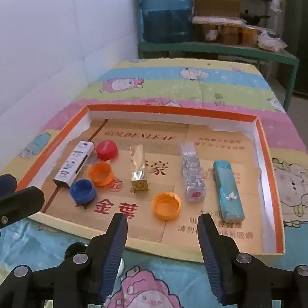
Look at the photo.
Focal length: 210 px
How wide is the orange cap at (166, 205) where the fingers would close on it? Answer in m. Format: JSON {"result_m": 0.031}
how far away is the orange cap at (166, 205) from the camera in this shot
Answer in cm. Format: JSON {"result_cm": 21.9}
